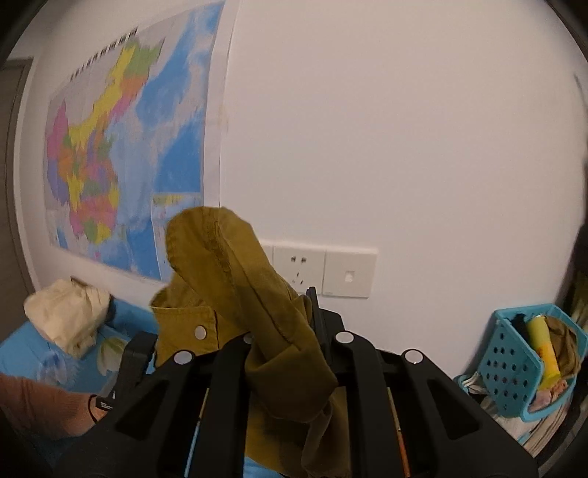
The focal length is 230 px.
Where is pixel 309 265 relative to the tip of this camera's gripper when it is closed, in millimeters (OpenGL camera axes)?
(26, -2, -224)

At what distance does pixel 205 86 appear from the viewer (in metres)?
0.297

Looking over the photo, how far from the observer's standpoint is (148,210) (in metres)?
0.386

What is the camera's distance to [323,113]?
0.288 meters

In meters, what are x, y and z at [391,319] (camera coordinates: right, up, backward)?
(0.175, -0.140, -0.355)

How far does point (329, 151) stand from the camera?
0.303 m

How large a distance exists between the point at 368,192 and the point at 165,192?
0.355 m

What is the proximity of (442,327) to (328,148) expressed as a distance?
38.7 centimetres

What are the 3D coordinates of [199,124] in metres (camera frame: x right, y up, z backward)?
(-0.158, 0.197, -0.320)

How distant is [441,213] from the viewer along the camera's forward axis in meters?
0.294

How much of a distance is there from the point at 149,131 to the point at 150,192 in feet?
0.405

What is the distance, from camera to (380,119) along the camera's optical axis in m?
0.275

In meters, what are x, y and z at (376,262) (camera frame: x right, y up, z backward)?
(0.131, -0.034, -0.334)

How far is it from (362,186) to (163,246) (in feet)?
1.267

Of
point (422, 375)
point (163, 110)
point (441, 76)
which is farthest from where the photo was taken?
point (163, 110)

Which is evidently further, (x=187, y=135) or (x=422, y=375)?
(x=187, y=135)

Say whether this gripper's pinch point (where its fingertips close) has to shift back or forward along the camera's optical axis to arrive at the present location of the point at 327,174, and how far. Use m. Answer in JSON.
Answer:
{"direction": "forward", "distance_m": 0.183}

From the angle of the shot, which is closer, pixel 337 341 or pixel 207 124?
pixel 337 341

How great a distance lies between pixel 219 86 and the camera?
0.295 metres

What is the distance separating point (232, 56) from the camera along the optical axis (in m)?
0.276

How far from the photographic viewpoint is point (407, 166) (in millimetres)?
287

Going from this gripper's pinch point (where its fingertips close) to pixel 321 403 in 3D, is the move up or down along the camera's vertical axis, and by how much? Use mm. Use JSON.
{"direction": "down", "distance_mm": 22}

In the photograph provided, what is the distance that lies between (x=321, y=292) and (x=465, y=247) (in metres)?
0.265

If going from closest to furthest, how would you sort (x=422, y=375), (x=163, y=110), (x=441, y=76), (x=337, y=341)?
(x=422, y=375) → (x=337, y=341) → (x=441, y=76) → (x=163, y=110)

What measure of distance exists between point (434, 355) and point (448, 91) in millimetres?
502

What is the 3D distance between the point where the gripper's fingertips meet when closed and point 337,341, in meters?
0.057
